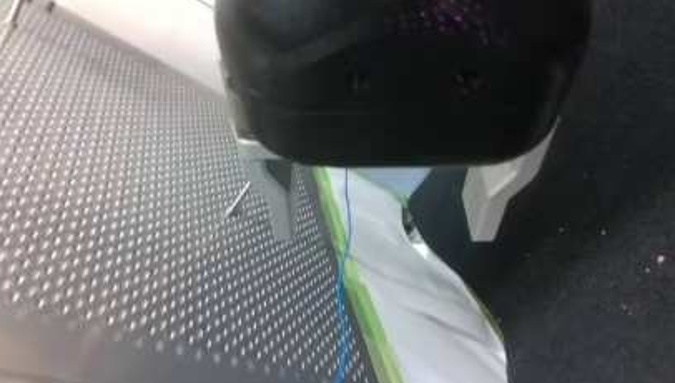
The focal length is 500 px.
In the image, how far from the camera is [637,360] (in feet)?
2.560

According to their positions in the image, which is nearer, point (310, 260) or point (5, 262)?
point (5, 262)

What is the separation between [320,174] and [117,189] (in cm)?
49.8

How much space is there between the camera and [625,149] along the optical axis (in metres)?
0.955

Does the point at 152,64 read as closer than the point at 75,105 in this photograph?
No

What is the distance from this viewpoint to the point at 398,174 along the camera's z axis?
1404 millimetres

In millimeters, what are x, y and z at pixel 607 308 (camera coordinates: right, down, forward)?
(463, 201, 858)

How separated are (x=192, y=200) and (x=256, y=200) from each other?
132 millimetres

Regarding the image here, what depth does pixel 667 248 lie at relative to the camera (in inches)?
32.18

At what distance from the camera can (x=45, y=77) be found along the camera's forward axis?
2.297 feet

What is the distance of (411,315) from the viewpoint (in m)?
0.842

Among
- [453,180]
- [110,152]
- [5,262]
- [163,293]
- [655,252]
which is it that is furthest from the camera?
[453,180]

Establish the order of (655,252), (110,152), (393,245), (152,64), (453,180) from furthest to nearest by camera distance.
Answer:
1. (453,180)
2. (393,245)
3. (152,64)
4. (655,252)
5. (110,152)

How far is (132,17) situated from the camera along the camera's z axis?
1186mm

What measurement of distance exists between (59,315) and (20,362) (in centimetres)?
5.6

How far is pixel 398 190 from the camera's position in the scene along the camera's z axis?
1.370m

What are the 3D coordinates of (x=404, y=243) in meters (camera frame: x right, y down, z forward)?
(0.146, 0.113, 1.086)

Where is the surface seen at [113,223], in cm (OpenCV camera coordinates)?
(-24.9, 3.6, 56.6)

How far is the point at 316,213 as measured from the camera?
90.6 centimetres

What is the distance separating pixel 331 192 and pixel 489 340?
421 millimetres

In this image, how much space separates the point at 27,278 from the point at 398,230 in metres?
0.791

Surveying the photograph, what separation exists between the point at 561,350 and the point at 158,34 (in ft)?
3.589
